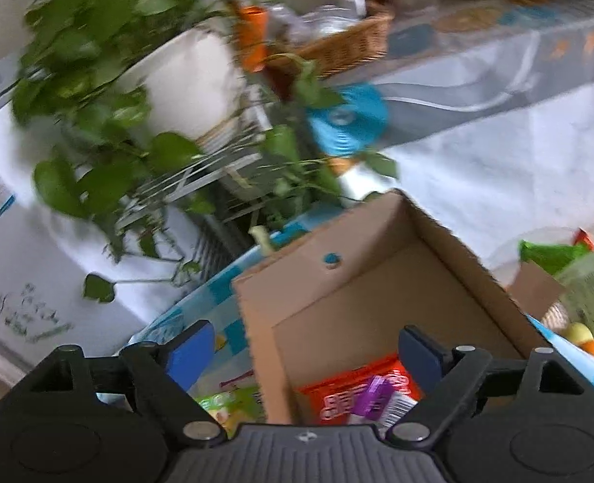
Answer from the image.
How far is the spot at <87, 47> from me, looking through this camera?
About 251 millimetres
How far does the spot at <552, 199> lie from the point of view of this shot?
About 503 millimetres
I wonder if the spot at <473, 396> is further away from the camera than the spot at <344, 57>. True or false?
False
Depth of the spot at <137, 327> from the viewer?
About 537 millimetres
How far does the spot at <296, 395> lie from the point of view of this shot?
About 310 millimetres
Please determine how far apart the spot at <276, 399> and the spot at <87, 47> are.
About 347 millimetres
